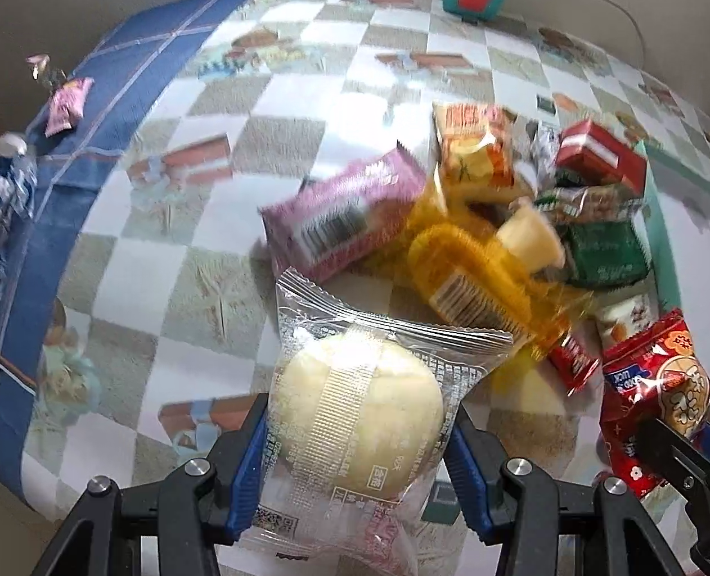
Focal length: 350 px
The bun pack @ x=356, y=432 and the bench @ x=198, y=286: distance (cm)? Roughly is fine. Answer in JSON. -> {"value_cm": 15}
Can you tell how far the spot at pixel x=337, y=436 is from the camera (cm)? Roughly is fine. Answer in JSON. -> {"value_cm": 9}
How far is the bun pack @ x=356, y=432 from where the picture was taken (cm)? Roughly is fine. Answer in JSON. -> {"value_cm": 9}
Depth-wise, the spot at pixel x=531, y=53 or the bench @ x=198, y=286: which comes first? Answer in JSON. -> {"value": "bench @ x=198, y=286"}
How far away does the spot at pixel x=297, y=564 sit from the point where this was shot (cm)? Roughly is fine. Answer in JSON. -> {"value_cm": 14}
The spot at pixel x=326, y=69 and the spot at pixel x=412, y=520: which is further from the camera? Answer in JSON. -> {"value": "spot at pixel x=326, y=69"}
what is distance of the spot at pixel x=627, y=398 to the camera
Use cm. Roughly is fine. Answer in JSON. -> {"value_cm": 10}
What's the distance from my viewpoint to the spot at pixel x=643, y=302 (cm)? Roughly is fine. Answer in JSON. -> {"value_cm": 18}
